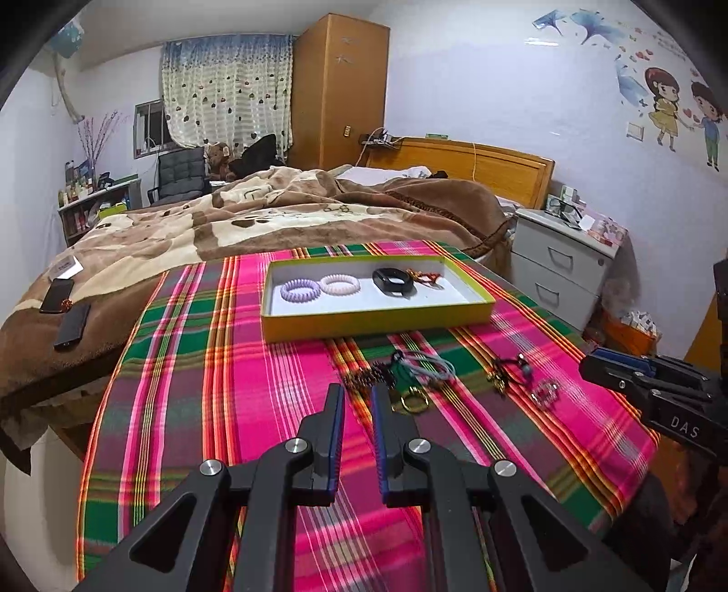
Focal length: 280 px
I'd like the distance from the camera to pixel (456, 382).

About 0.254 meters.

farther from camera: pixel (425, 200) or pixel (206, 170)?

Pixel (206, 170) is further away.

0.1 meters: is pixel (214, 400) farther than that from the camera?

yes

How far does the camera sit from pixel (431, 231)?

0.861 meters.

